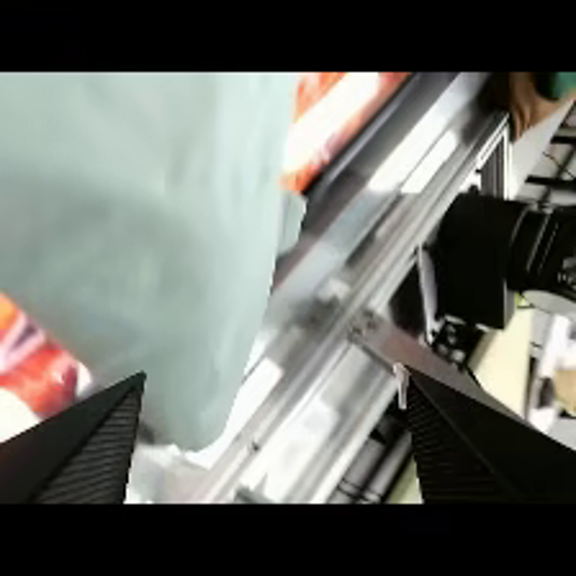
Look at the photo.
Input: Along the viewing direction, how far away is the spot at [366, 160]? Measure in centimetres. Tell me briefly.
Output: Somewhere near 51.4cm.
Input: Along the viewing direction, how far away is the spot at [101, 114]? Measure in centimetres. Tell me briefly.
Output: Somewhere near 28.7cm.
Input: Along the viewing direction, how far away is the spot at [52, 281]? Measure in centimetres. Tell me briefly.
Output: Somewhere near 29.4cm.
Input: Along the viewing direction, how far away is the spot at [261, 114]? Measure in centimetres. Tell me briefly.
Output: Somewhere near 37.8cm.
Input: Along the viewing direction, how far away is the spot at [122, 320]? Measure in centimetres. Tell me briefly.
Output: Somewhere near 33.1cm.
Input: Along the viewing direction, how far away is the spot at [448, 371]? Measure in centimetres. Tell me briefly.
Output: Somewhere near 47.5cm.
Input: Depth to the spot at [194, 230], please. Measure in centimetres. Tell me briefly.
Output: Maybe 34.8cm.
